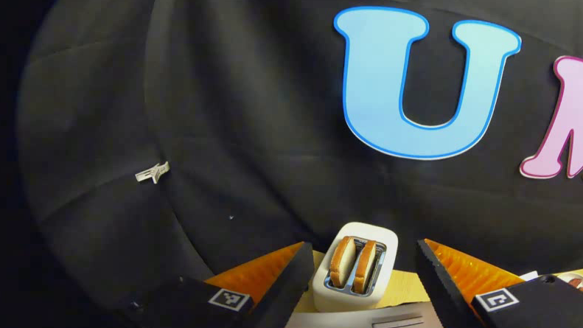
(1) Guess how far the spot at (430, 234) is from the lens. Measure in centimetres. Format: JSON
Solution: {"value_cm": 47.6}
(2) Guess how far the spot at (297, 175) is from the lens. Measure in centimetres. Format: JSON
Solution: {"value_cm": 53.3}
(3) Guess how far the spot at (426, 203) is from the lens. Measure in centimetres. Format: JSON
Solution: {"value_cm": 44.0}
